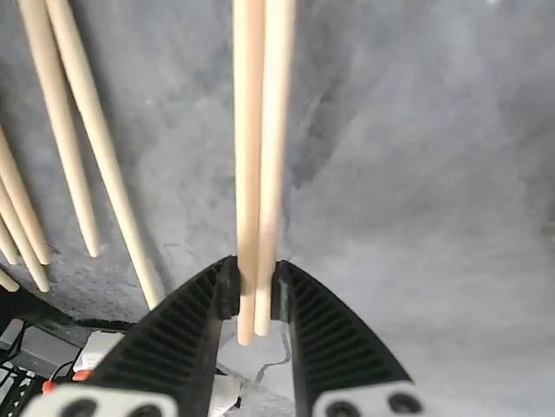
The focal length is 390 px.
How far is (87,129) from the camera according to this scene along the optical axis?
11.7 centimetres

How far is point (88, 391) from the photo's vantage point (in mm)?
70

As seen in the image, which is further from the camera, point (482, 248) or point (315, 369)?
point (482, 248)

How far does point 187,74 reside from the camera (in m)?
0.104

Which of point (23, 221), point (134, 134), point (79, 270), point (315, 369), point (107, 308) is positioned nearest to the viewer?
point (315, 369)

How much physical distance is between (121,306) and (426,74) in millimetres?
193

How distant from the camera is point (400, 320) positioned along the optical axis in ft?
0.578

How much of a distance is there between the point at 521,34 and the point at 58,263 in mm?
204

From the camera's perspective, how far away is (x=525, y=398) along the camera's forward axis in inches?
8.48

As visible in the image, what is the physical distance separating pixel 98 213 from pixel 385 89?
11.8 centimetres

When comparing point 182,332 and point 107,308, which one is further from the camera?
point 107,308

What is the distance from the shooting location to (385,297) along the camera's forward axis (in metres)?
0.165

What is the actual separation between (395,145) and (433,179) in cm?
1.7

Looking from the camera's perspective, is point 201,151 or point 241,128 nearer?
point 241,128

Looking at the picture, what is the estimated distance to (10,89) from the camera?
11.7cm

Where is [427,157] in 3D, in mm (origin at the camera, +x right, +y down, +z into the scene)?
(40, -14, 111)

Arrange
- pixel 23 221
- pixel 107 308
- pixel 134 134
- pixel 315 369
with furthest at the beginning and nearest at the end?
1. pixel 107 308
2. pixel 23 221
3. pixel 134 134
4. pixel 315 369

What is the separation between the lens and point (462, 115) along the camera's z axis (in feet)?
0.328

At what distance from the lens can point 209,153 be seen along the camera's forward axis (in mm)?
123

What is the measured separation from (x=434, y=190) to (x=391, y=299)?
0.063 metres

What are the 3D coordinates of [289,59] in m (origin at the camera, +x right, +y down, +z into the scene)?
(0.001, -0.032, 0.083)

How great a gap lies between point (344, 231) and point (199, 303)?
0.195ft

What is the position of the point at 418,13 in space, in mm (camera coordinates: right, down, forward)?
(29, -42, 85)
